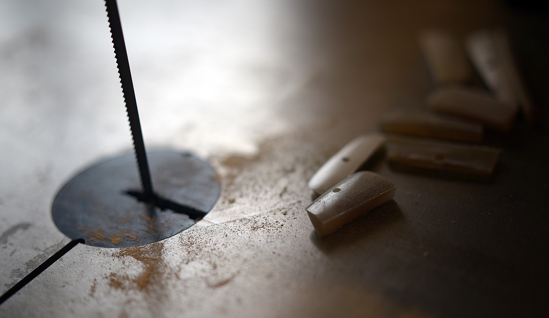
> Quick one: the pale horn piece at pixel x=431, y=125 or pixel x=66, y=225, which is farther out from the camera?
pale horn piece at pixel x=431, y=125
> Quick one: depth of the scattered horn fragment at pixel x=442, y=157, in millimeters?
253
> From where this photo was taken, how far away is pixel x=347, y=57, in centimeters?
35.0
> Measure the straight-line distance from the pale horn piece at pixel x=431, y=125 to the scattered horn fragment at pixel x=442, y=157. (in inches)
0.9
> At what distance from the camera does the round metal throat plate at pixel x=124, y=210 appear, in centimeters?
24.1
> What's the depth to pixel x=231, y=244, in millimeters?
222
